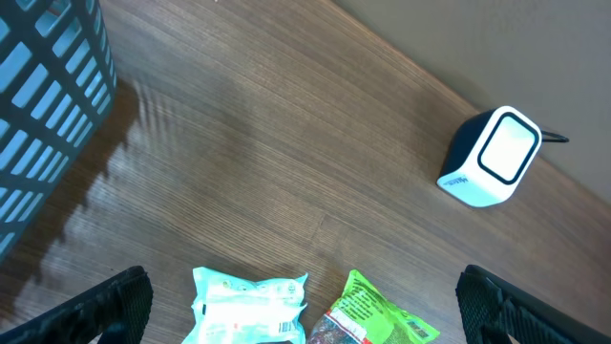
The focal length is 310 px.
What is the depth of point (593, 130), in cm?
45.2
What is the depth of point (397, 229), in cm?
42.2
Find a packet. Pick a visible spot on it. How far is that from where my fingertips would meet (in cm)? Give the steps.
Where the fingertips would meet: pixel (303, 282), depth ≈ 9.5 cm
Packet: pixel (246, 311), depth ≈ 31.2 cm
Forward = object depth - fingertip depth = 31.2 - 9.5 = 21.7 cm
Right of the fingertips ≈ -6.0 cm
Down from the fingertips ≈ 10.5 cm
Total distance = √(forward² + right² + down²) = √(21.7² + (-6.0)² + 10.5²) = 24.8 cm
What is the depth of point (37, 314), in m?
0.28
